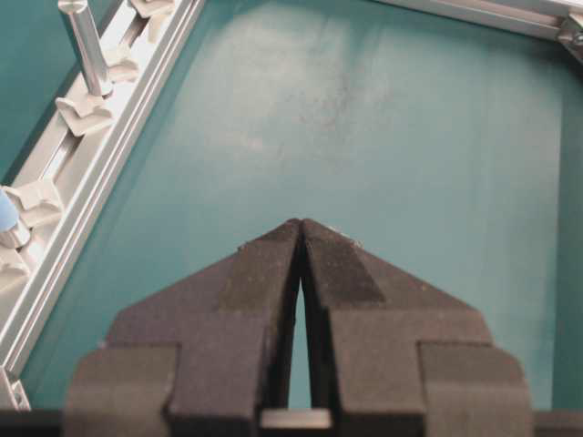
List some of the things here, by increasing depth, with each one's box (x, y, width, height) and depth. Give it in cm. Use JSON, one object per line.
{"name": "silver metal rod", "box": [58, 0, 55, 97], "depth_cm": 22.8}
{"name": "silver aluminum rail", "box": [0, 0, 205, 409], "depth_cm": 25.0}

